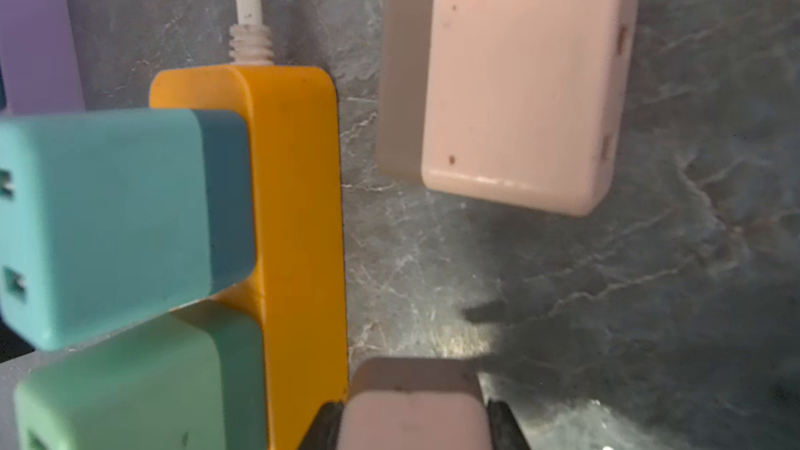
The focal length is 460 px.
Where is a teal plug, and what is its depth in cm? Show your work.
Location: (117, 193)
Edges: (109, 111), (128, 325)
Span in pixels = √((128 − 109)² + (325 − 111)²) = 215 px
True span ≈ 4.0 cm
Depth = focal length × true span ÷ span in pixels = 460 × 4.0 ÷ 215 = 8.6 cm
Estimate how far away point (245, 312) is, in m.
0.123
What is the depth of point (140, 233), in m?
0.093
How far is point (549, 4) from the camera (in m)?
0.076
